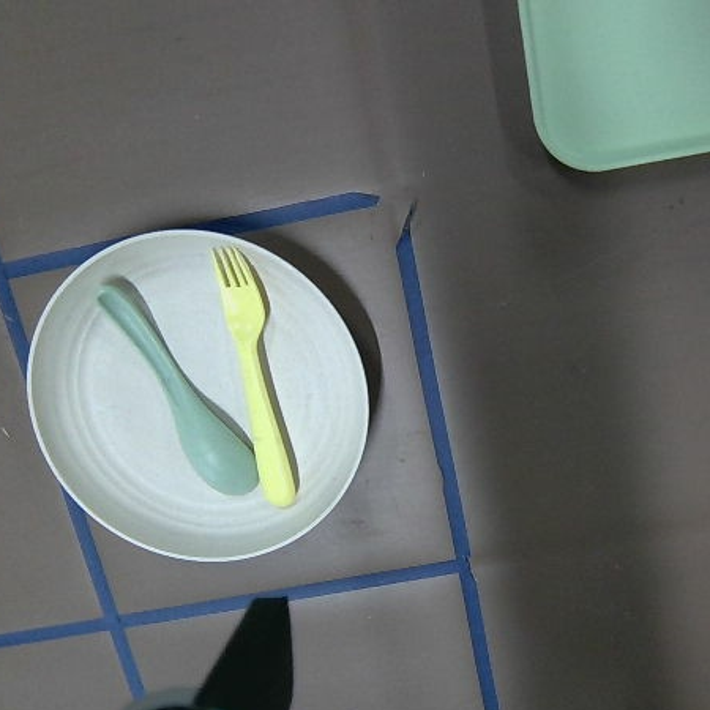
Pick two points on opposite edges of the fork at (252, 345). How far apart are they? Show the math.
Actual span: about 16.2 cm
Opposite edges: (231, 246), (287, 505)
Span in pixels = sqrt((287 - 231)^2 + (505 - 246)^2) = 265 px
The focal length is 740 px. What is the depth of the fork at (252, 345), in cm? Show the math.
Depth = focal length * actual span / span in pixels = 740 * 16.2 / 265 = 45.2 cm
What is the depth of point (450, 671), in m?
0.508
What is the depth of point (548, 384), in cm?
45.6
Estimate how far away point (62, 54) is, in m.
0.405
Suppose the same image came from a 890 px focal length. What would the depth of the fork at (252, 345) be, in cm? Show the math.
Depth = focal length * actual span / span in pixels = 890 * 16.2 / 265 = 54.4 cm
